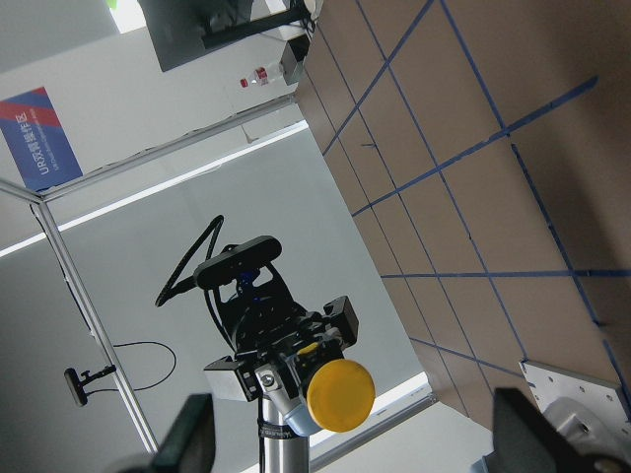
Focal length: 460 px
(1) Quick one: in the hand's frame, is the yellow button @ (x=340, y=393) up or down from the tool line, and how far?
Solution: down by 3 cm
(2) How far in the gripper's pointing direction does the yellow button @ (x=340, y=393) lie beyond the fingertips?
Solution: 8 cm
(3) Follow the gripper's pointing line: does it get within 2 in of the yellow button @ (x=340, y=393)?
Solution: yes
